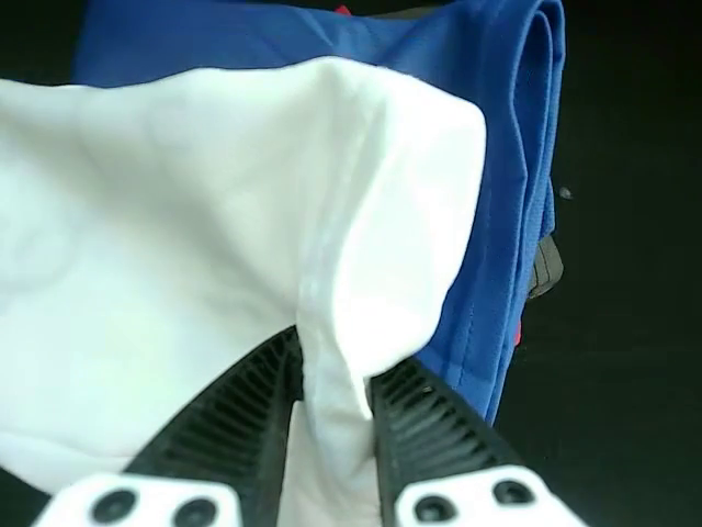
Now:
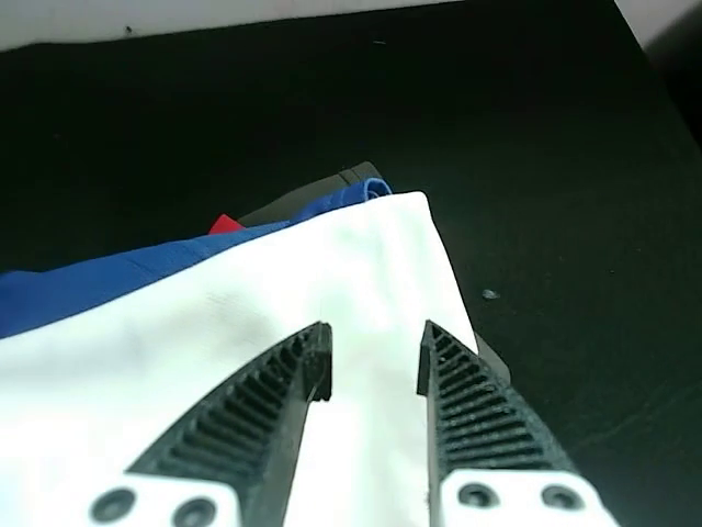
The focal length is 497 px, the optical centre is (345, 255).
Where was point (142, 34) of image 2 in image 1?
out of view
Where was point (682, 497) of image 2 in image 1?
[624, 430]
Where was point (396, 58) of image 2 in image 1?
out of view
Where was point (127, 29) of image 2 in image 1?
out of view
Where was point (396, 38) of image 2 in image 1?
out of view
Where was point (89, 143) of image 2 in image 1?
out of view
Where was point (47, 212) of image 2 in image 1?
out of view
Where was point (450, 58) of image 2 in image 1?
out of view
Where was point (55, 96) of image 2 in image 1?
out of view
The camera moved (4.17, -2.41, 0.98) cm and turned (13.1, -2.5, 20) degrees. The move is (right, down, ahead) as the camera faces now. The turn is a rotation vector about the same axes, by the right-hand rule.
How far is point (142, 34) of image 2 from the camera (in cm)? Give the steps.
In image 1: out of view, so can't triangulate
Depth: about 30.1 cm
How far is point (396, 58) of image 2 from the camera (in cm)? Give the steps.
In image 1: out of view, so can't triangulate
Depth: about 32.5 cm
